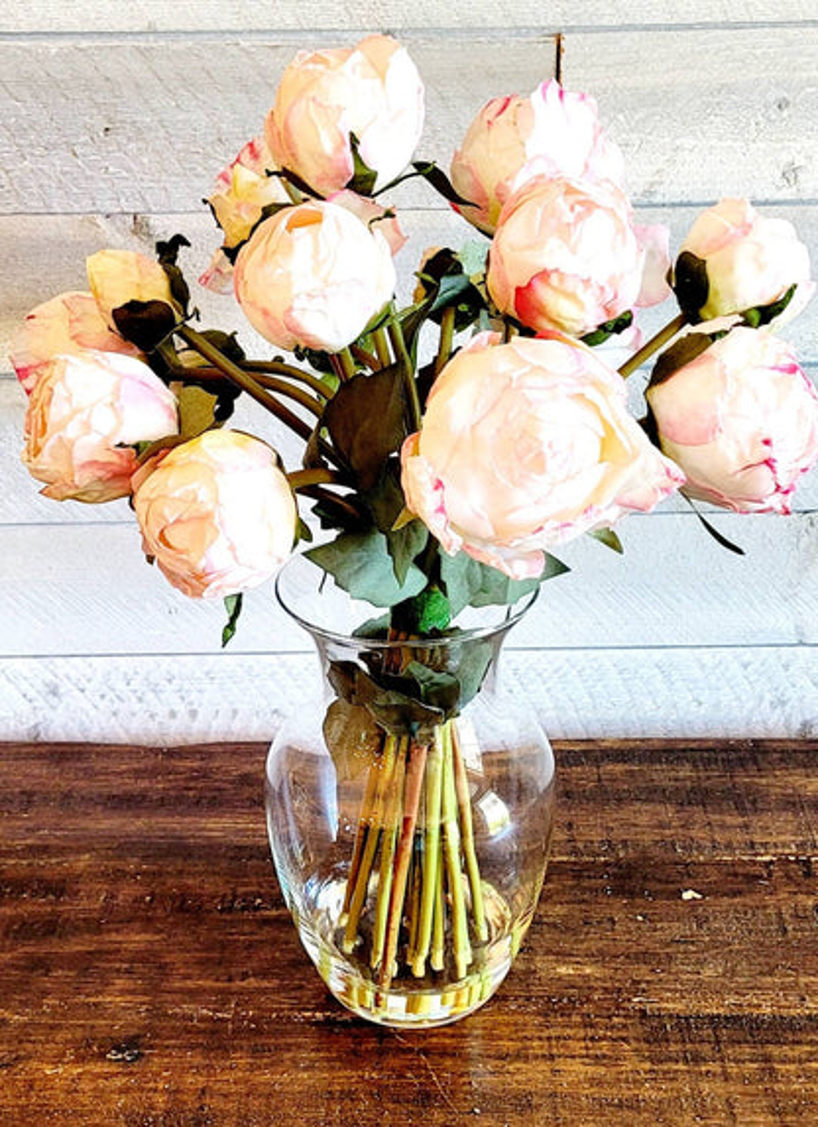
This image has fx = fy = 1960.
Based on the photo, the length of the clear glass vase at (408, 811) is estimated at twenty-two centimetres.
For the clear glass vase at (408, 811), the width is fifteen centimetres.
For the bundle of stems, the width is six centimetres.
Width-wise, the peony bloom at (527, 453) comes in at ten centimetres.
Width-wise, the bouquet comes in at forty centimetres.
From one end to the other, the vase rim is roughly twelve centimetres.
